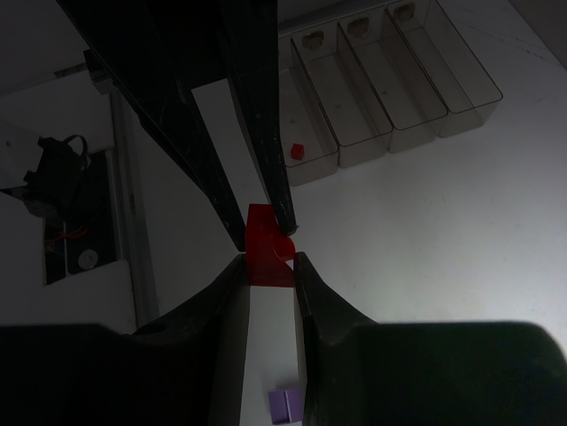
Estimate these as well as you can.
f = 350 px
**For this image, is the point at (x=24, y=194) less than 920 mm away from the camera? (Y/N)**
Y

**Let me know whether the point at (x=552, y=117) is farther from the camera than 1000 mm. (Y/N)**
N

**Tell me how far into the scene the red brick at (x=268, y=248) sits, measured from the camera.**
The red brick at (x=268, y=248) sits 134 mm from the camera.

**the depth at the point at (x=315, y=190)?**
The camera is separated from the point at (x=315, y=190) by 516 mm.

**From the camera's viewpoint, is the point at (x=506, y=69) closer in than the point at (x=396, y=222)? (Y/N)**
N

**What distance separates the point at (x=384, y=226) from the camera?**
The estimated depth of the point at (x=384, y=226) from the camera is 483 mm.

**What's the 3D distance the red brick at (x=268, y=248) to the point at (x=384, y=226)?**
In the real scene, the red brick at (x=268, y=248) and the point at (x=384, y=226) are separated by 378 mm, point to point.

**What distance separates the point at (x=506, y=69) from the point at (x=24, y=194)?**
Measured in 3D, the distance from the point at (x=506, y=69) to the point at (x=24, y=194) is 718 mm.

